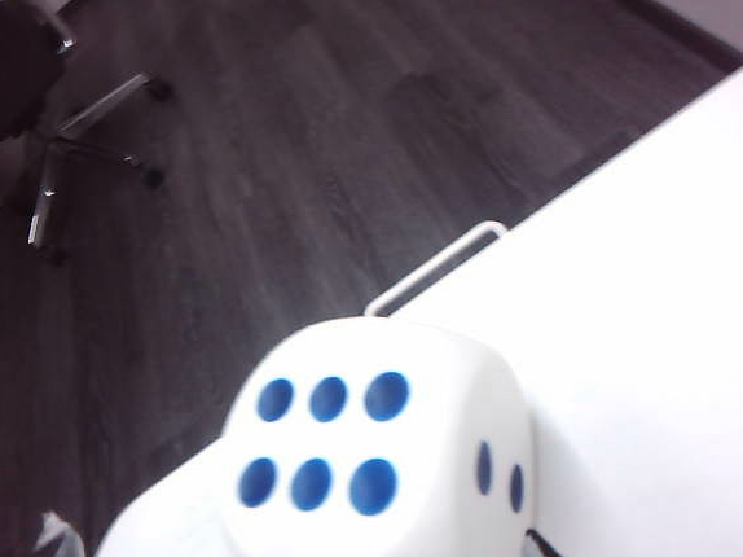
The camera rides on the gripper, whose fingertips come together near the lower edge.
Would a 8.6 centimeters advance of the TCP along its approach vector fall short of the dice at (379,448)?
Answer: no
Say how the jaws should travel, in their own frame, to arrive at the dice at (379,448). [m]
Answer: right: 0.015 meters / down: 0.037 meters / forward: 0.057 meters
